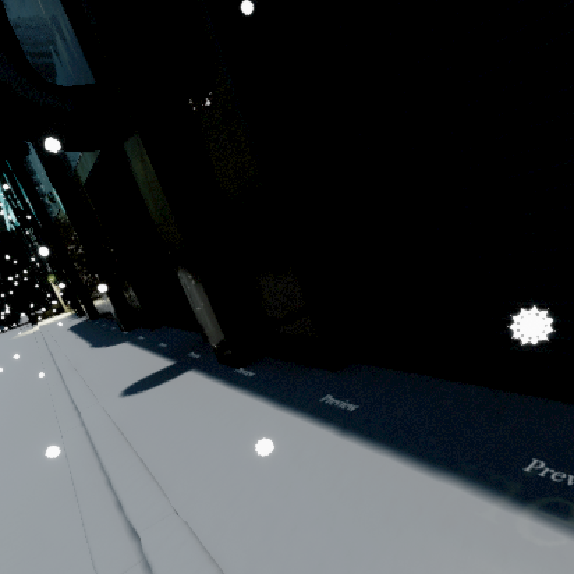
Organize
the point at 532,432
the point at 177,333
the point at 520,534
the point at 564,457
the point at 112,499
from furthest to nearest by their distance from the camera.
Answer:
the point at 177,333 → the point at 112,499 → the point at 532,432 → the point at 564,457 → the point at 520,534

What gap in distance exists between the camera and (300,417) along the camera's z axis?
4.70 metres

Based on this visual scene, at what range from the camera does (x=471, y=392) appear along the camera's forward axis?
392 cm

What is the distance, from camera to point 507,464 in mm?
2804

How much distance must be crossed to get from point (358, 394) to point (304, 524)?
191 centimetres

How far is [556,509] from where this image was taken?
7.51ft

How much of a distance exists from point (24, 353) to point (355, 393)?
22.7m

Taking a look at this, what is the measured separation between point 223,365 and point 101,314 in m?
18.6

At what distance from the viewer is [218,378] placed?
717 centimetres

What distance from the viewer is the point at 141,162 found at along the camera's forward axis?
23.4 feet

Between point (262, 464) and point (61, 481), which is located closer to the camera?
point (262, 464)

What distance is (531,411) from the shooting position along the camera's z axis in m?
3.28

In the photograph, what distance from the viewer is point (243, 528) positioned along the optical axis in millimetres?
3212

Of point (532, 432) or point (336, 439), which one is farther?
point (336, 439)

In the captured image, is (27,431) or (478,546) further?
(27,431)

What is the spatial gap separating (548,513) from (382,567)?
3.36ft

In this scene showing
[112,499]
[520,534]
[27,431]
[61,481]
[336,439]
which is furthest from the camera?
[27,431]

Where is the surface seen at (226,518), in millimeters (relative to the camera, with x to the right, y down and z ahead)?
(-476, 1867, 3414)

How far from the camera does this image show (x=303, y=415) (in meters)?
4.70

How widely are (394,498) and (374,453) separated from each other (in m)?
0.63

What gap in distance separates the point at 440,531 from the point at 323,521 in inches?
33.6

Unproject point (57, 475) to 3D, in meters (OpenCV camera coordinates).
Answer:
(-3.15, 2.67, 6.30)

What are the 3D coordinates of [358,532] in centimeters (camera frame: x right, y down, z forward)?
(48, 164, 272)
